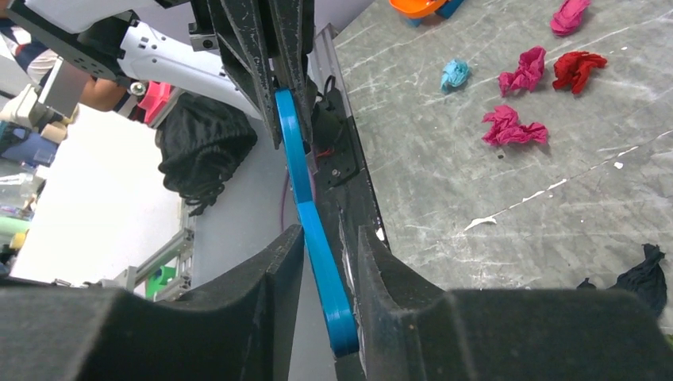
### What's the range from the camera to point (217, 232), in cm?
~76.2 cm

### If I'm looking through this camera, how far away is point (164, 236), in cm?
~96.8 cm

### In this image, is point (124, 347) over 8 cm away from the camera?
No

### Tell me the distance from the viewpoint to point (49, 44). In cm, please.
~41.1 cm

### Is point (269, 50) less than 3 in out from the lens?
No

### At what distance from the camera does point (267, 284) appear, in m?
~0.084 m

